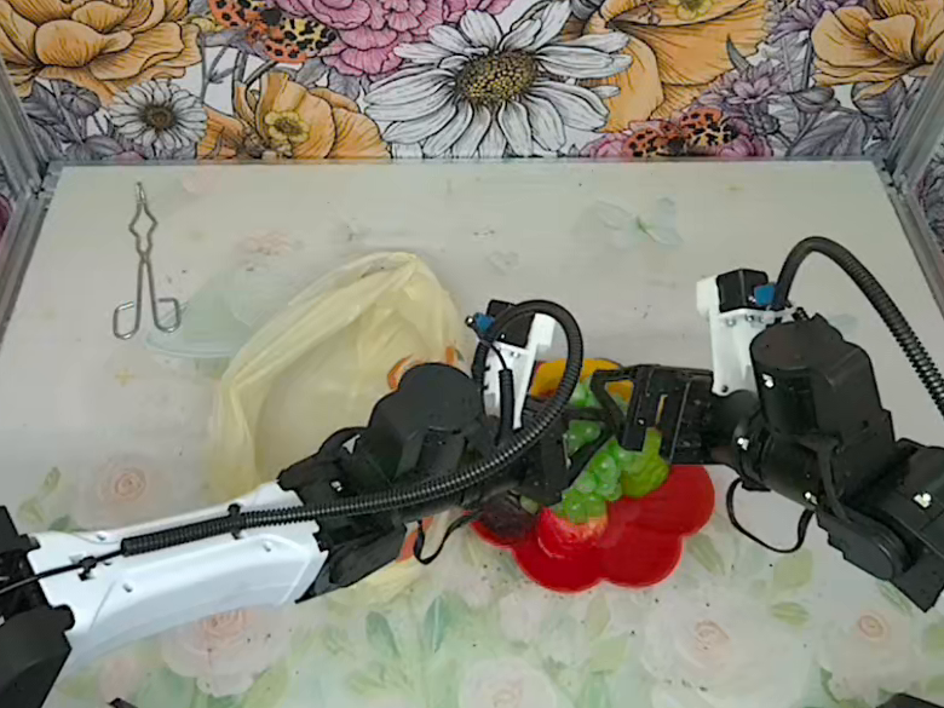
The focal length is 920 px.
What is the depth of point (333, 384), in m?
1.02
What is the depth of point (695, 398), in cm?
66.4
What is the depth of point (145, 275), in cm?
111.9
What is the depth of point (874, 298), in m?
0.51
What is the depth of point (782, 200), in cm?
123.8
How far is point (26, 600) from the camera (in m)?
0.47
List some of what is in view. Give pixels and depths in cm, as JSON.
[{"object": "metal tongs", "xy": [142, 225], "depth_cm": 117.9}]
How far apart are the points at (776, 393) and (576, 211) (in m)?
0.64
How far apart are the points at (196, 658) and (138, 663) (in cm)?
5.2
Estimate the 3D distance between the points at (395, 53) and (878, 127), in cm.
66.2
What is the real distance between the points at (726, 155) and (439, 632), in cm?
76.8
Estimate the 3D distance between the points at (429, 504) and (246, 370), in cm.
32.7
